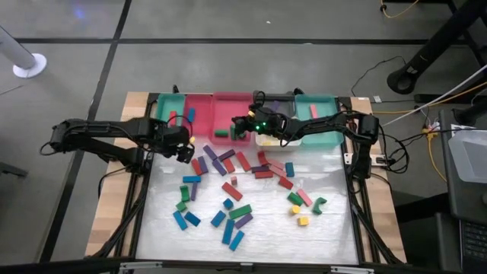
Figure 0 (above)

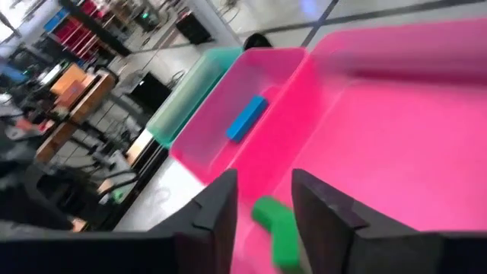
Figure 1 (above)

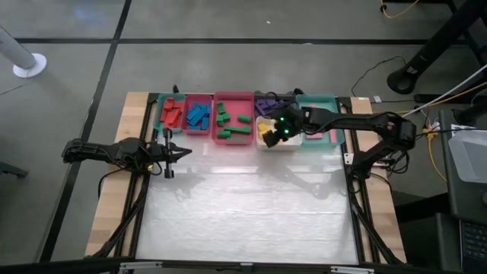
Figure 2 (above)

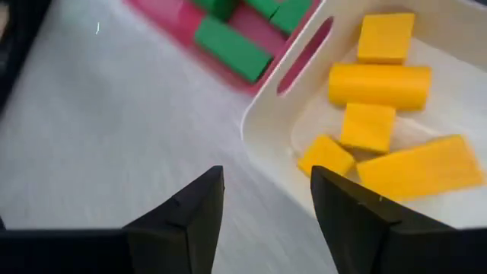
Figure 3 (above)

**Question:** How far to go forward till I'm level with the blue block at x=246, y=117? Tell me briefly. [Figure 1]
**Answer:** 24.9 centimetres from the fingertips.

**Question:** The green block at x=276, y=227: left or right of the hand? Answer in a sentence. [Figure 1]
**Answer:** It's right for the green block at x=276, y=227.

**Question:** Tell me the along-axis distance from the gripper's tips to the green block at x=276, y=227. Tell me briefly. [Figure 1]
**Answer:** About 7.9 centimetres, forward only.

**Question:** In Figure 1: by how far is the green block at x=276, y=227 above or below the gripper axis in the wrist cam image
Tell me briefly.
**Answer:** Should be 9.4 centimetres down.

